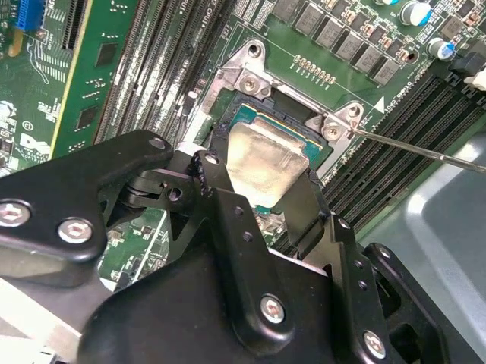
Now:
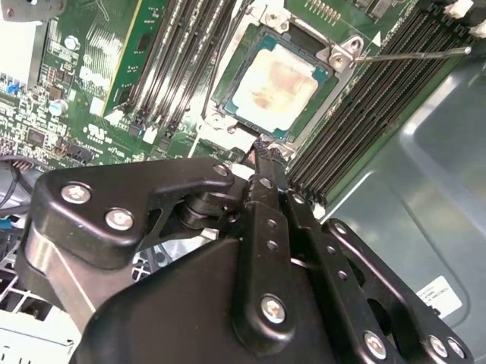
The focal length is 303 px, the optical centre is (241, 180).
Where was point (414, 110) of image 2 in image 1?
[423, 180]
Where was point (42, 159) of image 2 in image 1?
out of view
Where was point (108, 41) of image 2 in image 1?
[50, 106]
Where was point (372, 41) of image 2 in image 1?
[374, 107]
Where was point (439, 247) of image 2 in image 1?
out of view
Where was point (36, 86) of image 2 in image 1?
out of view
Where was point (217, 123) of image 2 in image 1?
hidden
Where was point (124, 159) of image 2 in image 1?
hidden
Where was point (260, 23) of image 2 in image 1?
[234, 88]
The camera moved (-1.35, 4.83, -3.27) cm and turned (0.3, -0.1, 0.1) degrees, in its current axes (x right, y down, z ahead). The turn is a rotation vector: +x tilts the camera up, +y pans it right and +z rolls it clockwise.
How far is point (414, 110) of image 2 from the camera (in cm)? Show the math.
Match in image 1: (423, 180)
Lens distortion: small
Corrected for the turn = (423, 180) rotated by (-0.3, 0.1, -0.1) degrees = (424, 181)
Disparity in y = 181 - 110 = 71 px
Pixels from centre = 181 - 180 = 1 px
Depth = (focal length × move down - pixels from centre × move ahead) / disparity = (303 × 4.83 - 1 × (-3.27)) / 71 = (1463.49 - (-3.27)) / 71 = 1466.76 / 71 = 20.7 cm
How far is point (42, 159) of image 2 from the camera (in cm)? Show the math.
Match in image 1: out of view, so can't triangulate
Depth by eye ≈ 22.5 cm
